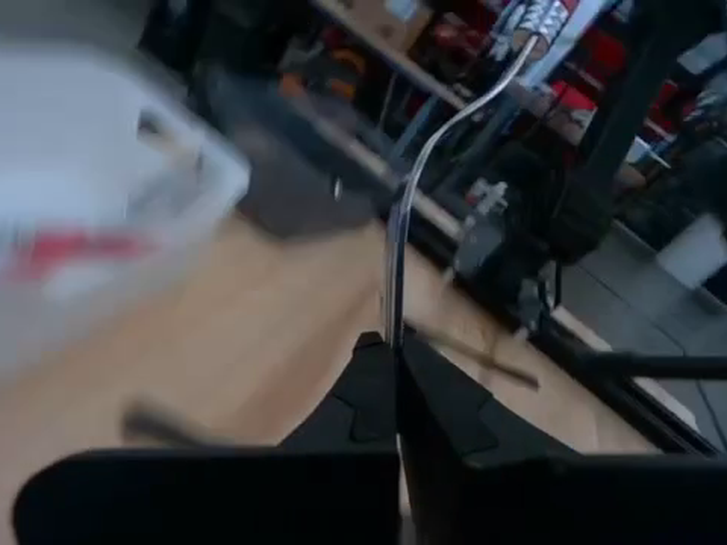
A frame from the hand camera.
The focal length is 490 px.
Input: Give the depth of the white bin seen at [38, 212] relative to the camera. (Unit: millimeters) No need to be exact. Just the number.
Output: 299
